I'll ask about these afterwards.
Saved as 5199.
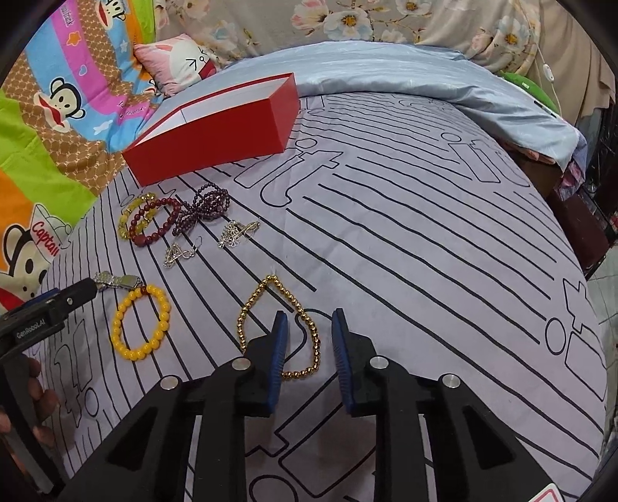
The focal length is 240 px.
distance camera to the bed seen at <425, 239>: 14.7 centimeters.
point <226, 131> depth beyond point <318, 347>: 9.9 centimeters.
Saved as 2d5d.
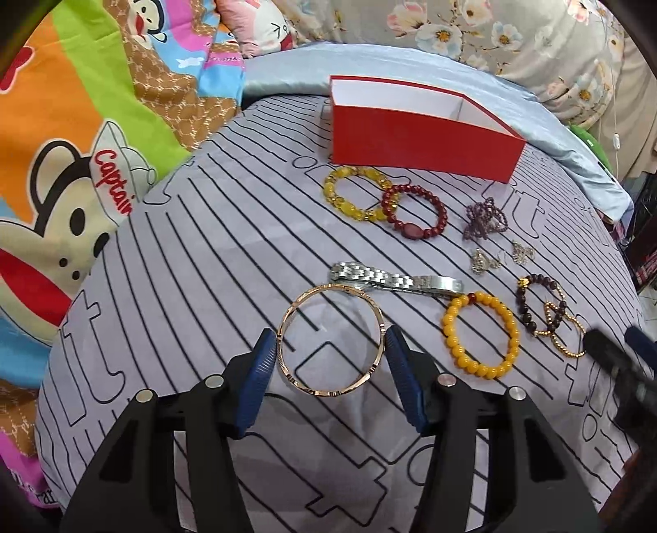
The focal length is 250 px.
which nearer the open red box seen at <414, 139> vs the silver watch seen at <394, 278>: The silver watch.
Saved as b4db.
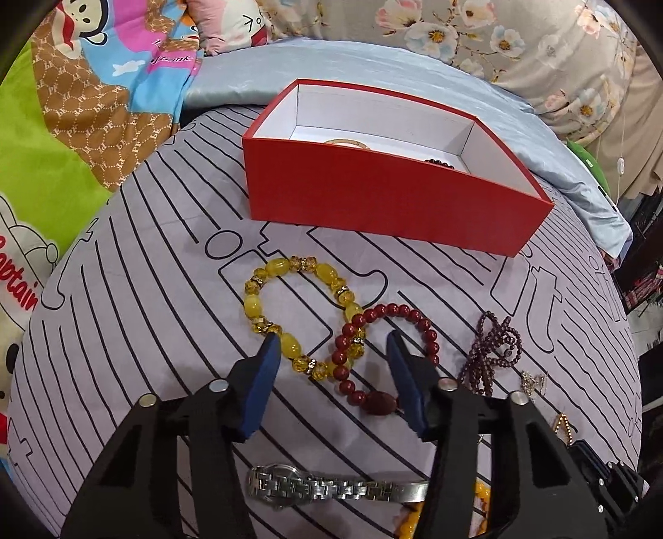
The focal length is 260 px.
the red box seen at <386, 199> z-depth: 15.4 centimeters.
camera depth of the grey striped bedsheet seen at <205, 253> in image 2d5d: 17.5 centimeters.
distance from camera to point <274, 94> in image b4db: 28.8 centimeters.
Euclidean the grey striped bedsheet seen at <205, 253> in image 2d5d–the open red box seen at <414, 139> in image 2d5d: 22.3 centimeters.
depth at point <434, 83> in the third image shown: 48.9 centimeters.
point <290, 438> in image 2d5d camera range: 10.7 centimeters.
